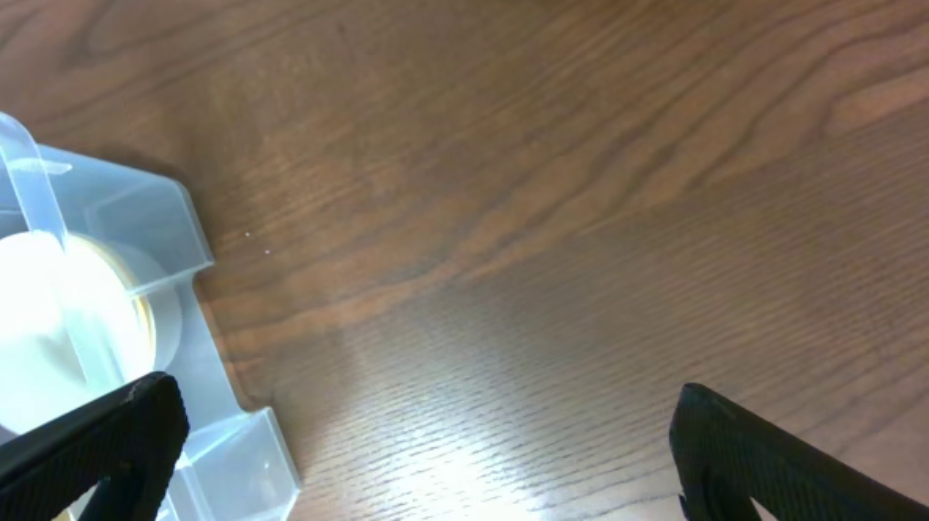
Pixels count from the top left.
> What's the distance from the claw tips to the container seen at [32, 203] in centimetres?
20.5cm.
